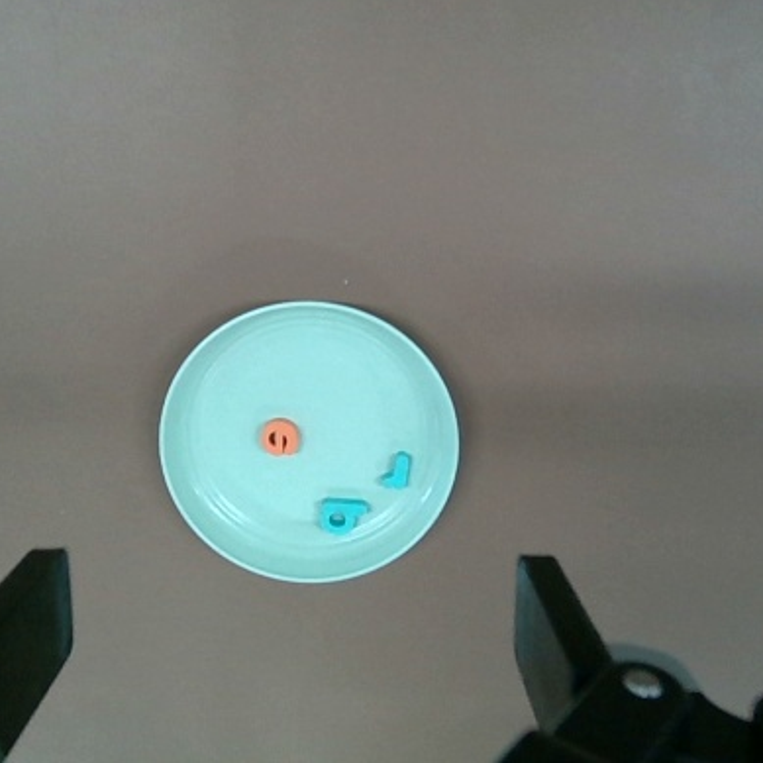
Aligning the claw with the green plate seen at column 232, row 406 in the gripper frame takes 0.066 meters left and 0.057 meters down.
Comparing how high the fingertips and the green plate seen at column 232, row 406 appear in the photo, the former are lower.
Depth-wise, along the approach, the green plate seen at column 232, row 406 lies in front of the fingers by 0.351 meters.
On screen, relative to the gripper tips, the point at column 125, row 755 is lower.
